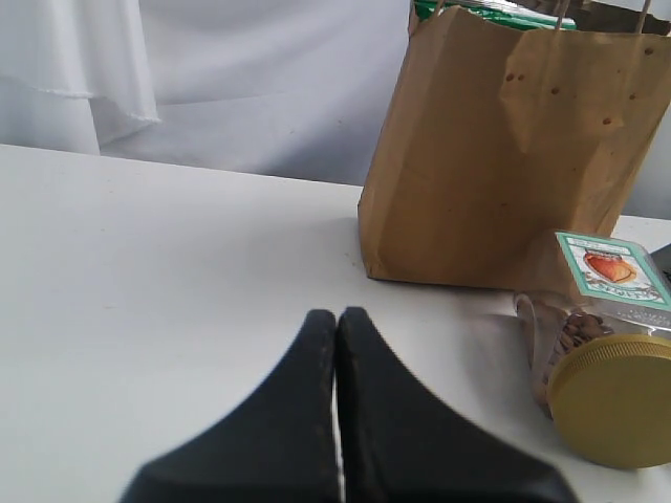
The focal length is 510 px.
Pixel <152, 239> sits 521 millimetres from the camera.
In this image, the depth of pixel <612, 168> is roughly 439 millimetres.
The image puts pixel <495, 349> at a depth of 425 millimetres.
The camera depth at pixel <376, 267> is 481 millimetres.
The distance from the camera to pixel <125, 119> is 762 millimetres.
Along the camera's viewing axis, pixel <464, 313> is 463 millimetres out.
